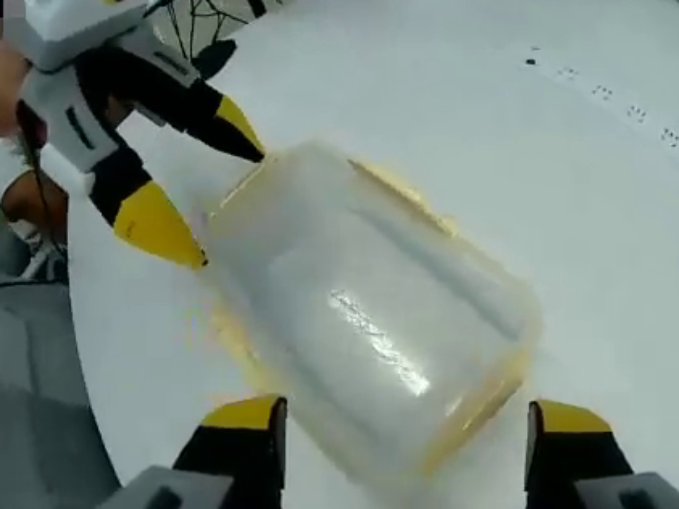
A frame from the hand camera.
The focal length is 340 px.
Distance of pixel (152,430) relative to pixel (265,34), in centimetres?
55.8 centimetres
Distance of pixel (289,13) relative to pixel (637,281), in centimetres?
62.9 centimetres
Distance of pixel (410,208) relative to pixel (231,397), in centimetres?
19.1 centimetres
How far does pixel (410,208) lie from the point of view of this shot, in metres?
0.242 metres
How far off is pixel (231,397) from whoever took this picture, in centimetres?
22.3 centimetres
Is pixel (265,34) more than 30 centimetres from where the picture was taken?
yes
